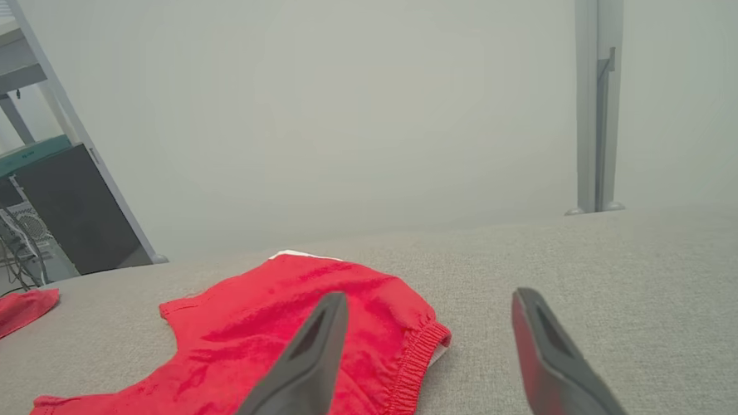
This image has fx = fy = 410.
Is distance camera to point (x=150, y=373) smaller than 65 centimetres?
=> Yes.
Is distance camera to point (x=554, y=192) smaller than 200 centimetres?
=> Yes.
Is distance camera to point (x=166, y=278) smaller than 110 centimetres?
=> Yes.
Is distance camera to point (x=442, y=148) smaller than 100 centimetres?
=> Yes.
